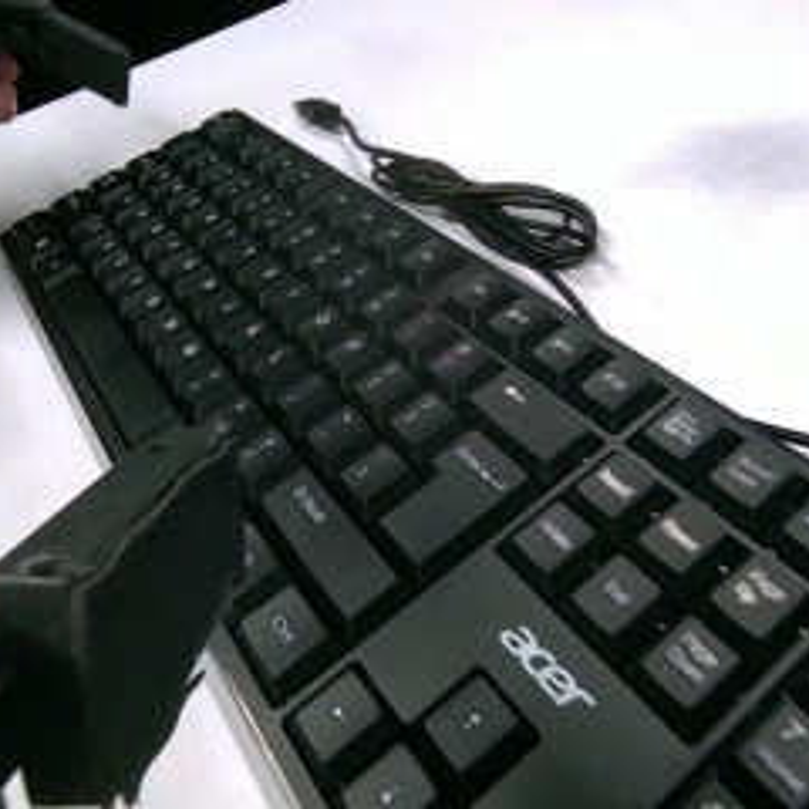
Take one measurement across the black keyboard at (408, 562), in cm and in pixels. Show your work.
Physical span ~ 13.0 cm
Opposite edges: (216, 662), (715, 403)
Span in the image = sqrt((715 - 216)**2 + (662 - 403)**2) = 562 px
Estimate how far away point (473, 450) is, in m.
0.179
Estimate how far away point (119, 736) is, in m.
0.065
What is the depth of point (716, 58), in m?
0.337
